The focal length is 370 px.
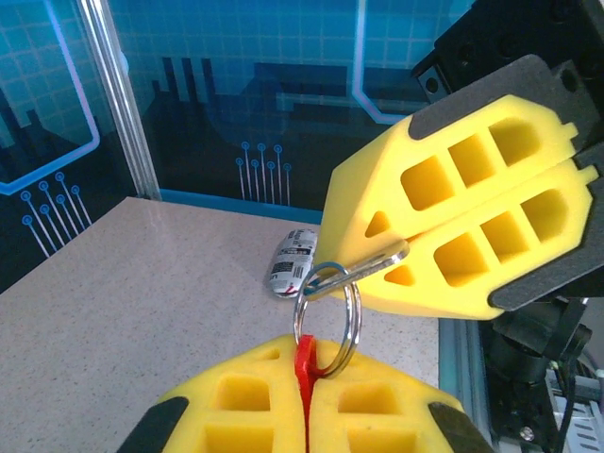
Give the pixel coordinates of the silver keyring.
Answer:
(354,316)

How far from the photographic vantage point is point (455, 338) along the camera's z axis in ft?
1.696

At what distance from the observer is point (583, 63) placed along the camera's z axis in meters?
0.092

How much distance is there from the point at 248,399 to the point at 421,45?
62.8 cm

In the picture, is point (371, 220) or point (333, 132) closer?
point (371, 220)

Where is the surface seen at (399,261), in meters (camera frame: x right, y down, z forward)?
(0.020, 0.007, 0.074)

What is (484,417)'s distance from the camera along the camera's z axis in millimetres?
422

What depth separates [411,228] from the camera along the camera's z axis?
0.079m

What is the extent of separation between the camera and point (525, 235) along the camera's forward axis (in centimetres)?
8.1

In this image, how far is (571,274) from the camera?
8.2cm

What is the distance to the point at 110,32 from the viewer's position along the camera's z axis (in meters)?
0.701

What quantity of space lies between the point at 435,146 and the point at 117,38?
0.825m

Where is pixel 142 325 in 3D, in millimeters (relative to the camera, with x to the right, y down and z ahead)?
(-239, 149, 551)

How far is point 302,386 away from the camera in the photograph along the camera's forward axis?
0.224 ft

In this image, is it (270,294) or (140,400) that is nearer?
(140,400)

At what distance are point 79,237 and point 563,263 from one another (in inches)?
32.67

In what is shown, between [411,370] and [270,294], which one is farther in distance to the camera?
[270,294]

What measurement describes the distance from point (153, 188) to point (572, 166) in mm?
924

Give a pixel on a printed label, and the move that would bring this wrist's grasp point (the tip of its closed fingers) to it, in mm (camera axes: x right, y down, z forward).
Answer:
(291, 263), offset (-19, 27, 504)

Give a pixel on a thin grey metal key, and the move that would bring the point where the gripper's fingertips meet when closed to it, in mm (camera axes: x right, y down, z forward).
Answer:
(377, 261), offset (14, -27, -18)
